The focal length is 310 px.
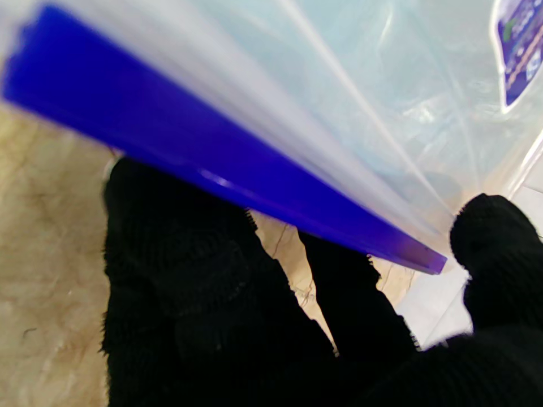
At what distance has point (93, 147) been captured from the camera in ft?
0.331

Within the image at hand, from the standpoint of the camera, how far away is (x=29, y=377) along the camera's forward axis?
125mm

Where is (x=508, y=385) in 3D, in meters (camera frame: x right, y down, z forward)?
(0.032, 0.025, 0.038)

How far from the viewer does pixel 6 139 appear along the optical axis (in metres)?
0.089

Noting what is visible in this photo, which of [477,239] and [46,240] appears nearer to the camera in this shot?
[477,239]

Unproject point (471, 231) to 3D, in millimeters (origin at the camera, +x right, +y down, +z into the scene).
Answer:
(53, 7, 77)

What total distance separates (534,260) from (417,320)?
0.346m

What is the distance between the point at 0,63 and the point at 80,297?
0.081 meters

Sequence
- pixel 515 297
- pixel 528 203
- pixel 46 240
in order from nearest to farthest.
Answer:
pixel 515 297 → pixel 46 240 → pixel 528 203

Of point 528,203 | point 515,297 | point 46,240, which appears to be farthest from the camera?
point 528,203

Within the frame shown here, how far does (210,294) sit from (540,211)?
1.354 ft

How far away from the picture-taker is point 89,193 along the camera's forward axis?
10.7 centimetres

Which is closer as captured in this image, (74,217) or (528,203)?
(74,217)

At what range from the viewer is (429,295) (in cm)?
35.8

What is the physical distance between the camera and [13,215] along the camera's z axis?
0.098m

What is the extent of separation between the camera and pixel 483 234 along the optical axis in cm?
7.4

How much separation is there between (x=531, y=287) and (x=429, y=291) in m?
0.347

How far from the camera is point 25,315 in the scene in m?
0.114

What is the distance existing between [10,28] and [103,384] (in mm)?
143

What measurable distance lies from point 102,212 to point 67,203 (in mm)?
10

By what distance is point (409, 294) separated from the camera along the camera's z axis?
371 millimetres

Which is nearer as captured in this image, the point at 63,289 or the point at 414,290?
the point at 63,289

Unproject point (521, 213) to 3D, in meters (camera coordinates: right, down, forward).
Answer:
(0.068, 0.003, 0.077)
